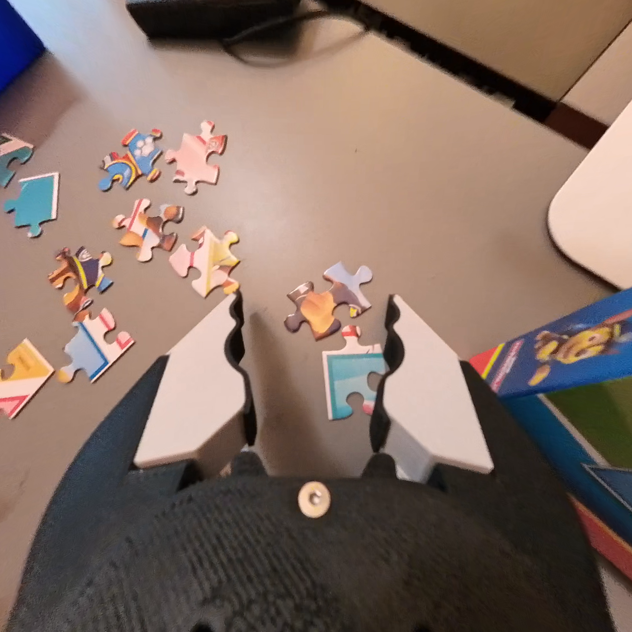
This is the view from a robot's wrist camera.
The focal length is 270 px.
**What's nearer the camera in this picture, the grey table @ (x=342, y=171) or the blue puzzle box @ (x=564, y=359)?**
the blue puzzle box

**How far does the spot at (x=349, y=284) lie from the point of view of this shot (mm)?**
159 mm

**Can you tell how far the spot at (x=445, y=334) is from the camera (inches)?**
5.8 in

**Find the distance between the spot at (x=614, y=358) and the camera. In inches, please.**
2.6 in

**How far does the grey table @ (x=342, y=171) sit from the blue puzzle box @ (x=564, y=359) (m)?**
0.154 m

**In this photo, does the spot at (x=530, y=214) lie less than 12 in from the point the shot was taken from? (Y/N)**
Y

